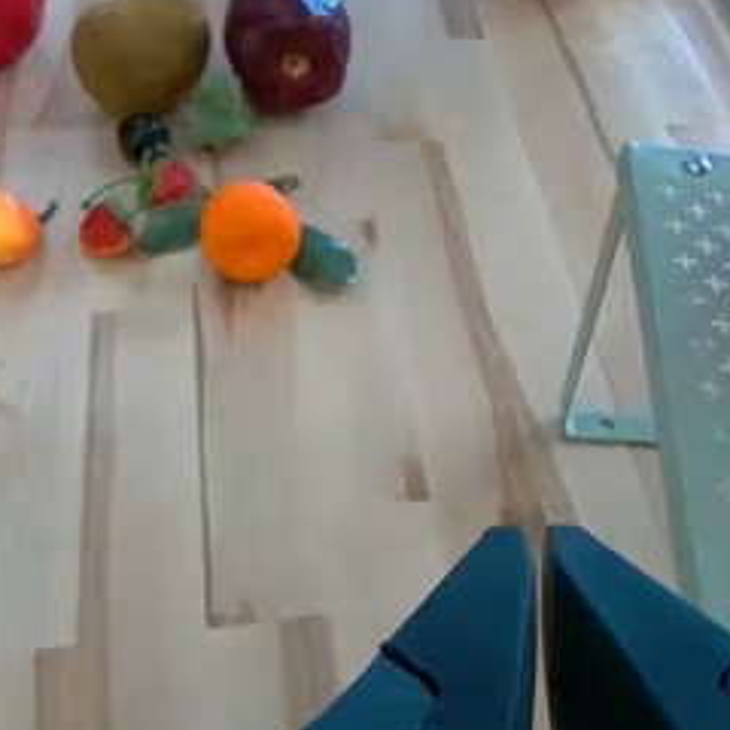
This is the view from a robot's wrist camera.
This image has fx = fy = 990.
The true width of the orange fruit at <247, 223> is 0.042 meters.
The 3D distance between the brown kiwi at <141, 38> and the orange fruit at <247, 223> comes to 0.129 meters.
